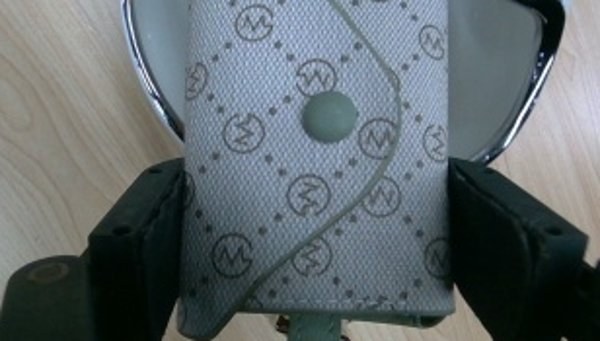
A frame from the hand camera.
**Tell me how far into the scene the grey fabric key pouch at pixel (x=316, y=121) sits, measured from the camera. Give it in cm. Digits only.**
8.3

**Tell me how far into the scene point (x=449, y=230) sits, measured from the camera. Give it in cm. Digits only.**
8.8

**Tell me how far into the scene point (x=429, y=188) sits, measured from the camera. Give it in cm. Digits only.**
8.6

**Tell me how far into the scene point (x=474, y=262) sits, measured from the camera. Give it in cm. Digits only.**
8.3

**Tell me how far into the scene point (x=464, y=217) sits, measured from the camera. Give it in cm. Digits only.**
8.6

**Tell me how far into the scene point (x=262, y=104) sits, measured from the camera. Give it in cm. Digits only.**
8.4

